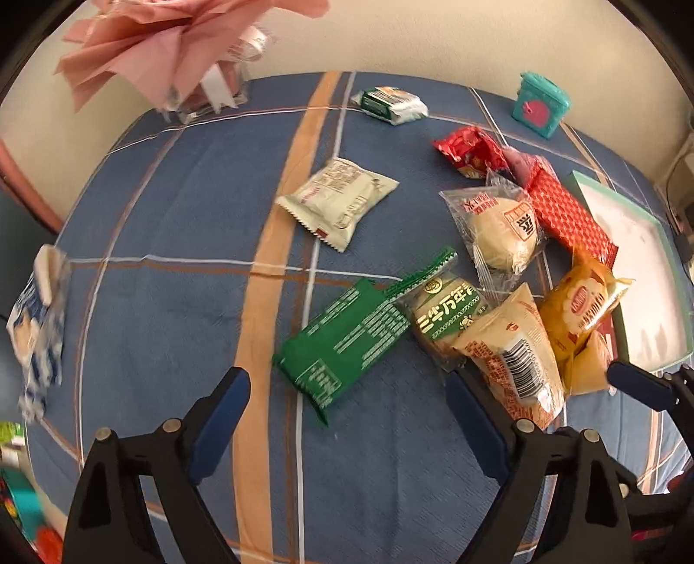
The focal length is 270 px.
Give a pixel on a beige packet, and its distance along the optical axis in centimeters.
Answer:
(338, 204), 20.1 centimeters

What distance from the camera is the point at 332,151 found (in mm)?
240

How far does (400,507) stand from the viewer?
0.115 m

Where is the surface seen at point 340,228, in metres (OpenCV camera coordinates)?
(-0.004, -0.051, 0.194)

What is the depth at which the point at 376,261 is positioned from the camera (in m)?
0.182

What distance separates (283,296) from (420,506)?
15.9cm

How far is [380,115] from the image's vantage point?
25.8cm

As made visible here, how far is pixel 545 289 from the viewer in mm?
165

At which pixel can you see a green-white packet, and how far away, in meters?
(391, 104), 0.237 meters

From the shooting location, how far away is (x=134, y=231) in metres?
0.235

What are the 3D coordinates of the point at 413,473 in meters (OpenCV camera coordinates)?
(0.038, 0.099, 0.123)

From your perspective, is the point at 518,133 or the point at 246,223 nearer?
the point at 246,223

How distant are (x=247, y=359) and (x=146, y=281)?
0.461 feet

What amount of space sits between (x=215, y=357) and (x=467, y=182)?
0.250m

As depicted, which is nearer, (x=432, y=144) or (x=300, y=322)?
(x=300, y=322)

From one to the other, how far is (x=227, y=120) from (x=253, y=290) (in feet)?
1.057

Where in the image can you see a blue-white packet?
(39,330)

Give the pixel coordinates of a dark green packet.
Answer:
[347, 343]

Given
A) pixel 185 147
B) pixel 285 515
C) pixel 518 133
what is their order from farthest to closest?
pixel 185 147
pixel 518 133
pixel 285 515

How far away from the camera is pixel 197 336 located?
0.170m

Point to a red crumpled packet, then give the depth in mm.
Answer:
(471, 152), 211 mm

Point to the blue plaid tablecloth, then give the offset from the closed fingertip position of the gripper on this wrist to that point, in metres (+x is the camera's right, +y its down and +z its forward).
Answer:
[174,313], offset (-0.136, -0.023, 0.050)

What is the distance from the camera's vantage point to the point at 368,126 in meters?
0.256
